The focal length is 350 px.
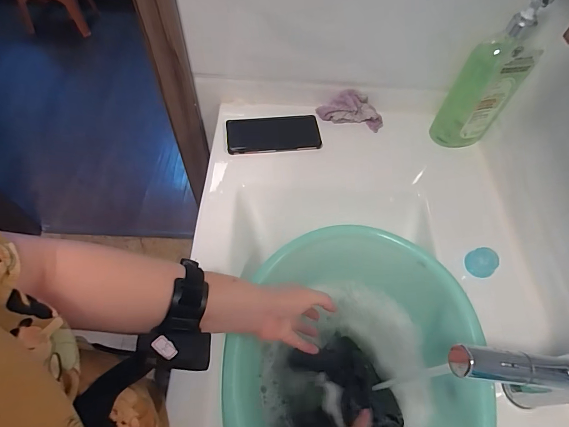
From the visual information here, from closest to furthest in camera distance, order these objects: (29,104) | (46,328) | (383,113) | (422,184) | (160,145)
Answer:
(46,328) < (422,184) < (383,113) < (160,145) < (29,104)

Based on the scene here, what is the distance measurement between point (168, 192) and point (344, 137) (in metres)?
1.221

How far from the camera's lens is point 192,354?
358 mm

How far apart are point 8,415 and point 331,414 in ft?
1.332

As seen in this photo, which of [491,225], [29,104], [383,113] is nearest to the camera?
[491,225]

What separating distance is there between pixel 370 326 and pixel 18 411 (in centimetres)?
46.5

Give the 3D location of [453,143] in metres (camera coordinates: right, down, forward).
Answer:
(0.326, -0.134, 0.664)

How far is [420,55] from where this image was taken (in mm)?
631

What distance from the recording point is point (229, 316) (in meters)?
0.395

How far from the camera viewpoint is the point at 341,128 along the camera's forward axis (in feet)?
2.227

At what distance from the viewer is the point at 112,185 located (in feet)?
5.874

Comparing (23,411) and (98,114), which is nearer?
(23,411)

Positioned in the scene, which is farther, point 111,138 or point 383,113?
point 111,138

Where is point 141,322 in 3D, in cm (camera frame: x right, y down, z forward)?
(-14.5, 11.1, 36.4)

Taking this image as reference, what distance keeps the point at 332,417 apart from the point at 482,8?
0.668 m

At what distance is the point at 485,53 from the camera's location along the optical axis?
546mm

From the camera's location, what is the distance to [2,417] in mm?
210

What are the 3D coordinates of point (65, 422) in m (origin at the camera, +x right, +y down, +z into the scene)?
(-0.145, 0.139, 0.238)

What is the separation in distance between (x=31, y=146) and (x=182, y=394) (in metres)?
1.936

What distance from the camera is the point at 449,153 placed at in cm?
66.7

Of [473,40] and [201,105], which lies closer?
[473,40]

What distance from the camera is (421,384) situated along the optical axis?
53.5cm

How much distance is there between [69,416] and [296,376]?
358 millimetres
